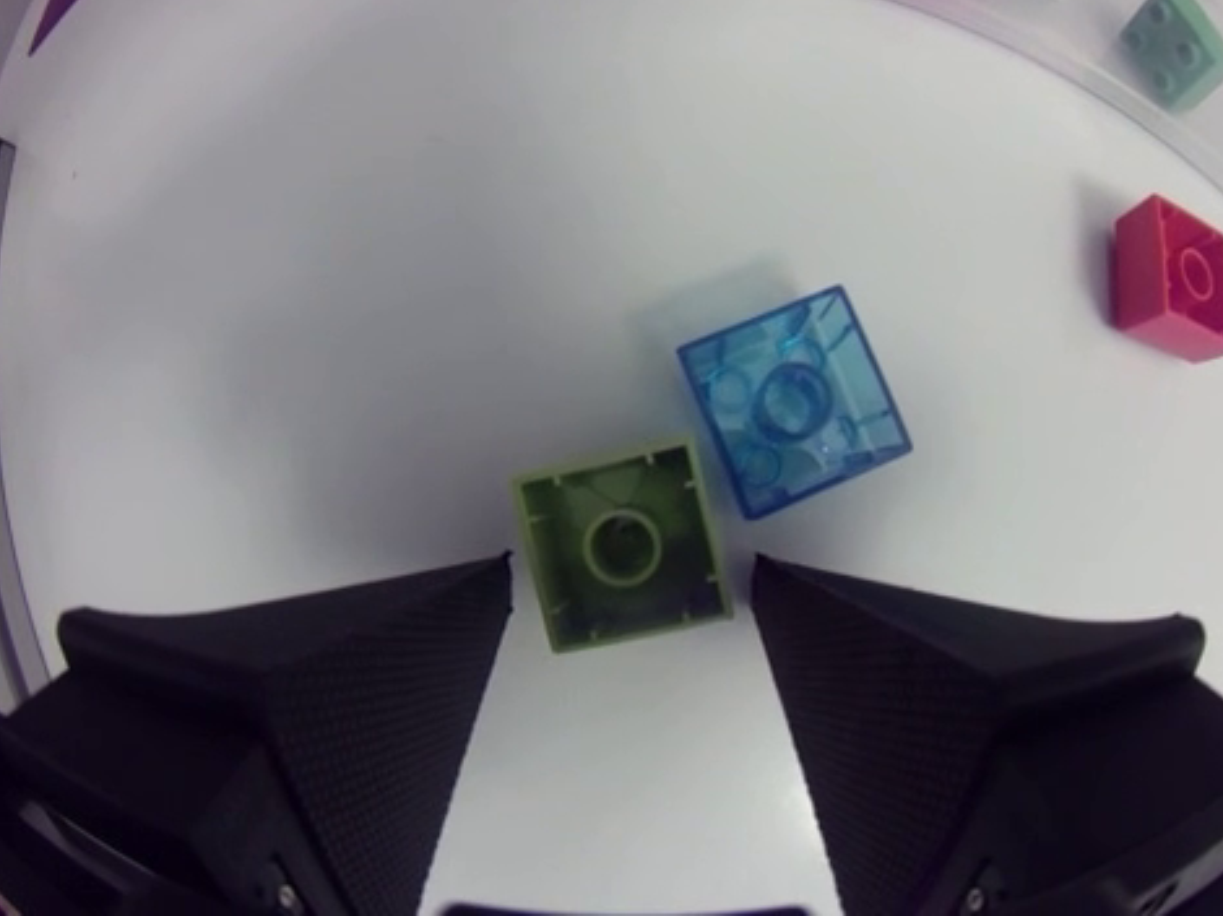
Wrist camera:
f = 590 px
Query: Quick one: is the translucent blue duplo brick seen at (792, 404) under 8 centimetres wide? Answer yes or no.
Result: yes
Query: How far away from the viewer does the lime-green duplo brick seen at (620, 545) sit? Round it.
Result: ~10 centimetres
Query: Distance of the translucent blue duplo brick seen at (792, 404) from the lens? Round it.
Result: ~10 centimetres
